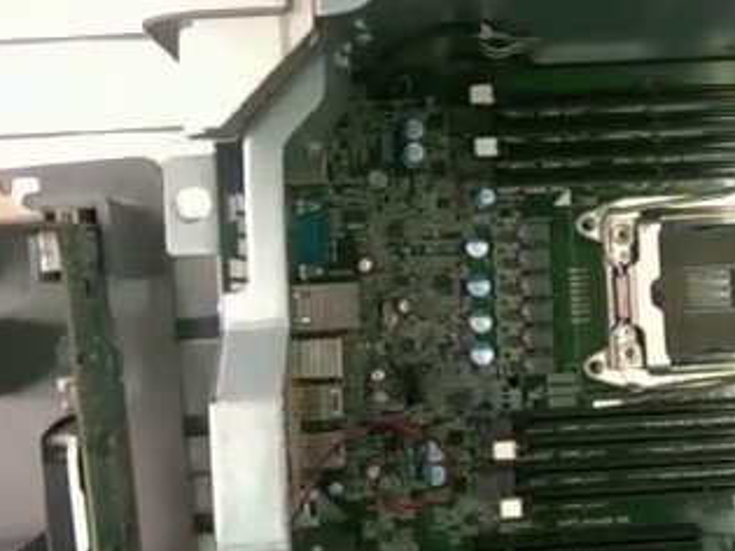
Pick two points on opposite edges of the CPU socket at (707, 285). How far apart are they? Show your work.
True size ≈ 7.3 cm
Opposite edges: (701, 195), (714, 381)
Size in the image = √((714 - 701)² + (381 - 195)²) = 186 px
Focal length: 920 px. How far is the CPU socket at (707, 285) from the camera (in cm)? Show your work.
Depth = focal length × true size / size in the image = 920 × 7.3 / 186 = 36.1 cm
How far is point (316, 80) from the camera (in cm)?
22.8
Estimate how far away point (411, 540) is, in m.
0.359
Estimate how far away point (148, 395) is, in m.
0.369
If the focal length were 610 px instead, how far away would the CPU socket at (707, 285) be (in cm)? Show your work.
Depth = focal length × true size / size in the image = 610 × 7.3 / 186 = 23.9 cm
